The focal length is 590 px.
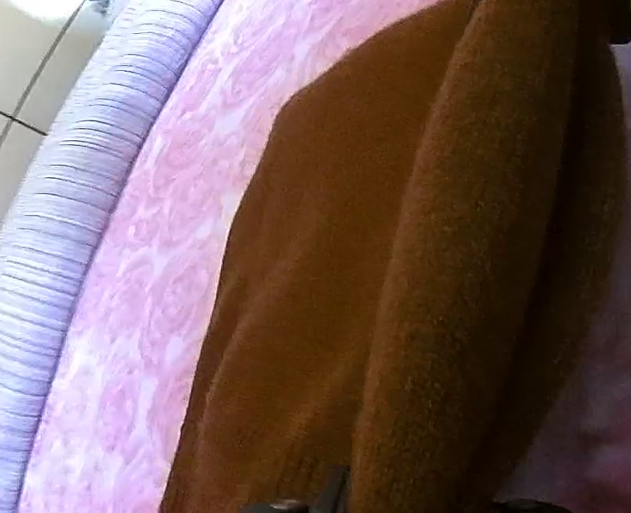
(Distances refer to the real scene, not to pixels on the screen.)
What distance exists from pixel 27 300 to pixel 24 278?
1.18 inches

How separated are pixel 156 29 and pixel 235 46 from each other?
0.608 feet

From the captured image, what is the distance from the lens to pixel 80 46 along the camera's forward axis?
1.820 meters

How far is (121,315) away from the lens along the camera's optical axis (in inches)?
22.33

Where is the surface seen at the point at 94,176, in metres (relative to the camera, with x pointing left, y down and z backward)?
(0.297, -0.113, -0.742)

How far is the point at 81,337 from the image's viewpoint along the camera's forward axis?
2.184 feet

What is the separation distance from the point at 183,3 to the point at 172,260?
490 millimetres

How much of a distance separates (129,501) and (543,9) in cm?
39.1

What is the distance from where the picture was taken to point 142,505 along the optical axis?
362mm

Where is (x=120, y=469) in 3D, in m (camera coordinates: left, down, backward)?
(0.155, 0.158, -0.415)

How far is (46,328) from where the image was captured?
2.282 ft

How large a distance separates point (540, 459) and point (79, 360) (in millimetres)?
590

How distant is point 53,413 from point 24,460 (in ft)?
0.325

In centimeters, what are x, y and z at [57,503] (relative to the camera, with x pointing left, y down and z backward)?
(27.3, 23.9, -52.2)

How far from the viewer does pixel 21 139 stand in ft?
5.659

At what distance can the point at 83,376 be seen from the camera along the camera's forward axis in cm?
59.8

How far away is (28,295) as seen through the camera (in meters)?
0.696

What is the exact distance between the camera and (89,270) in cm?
73.7
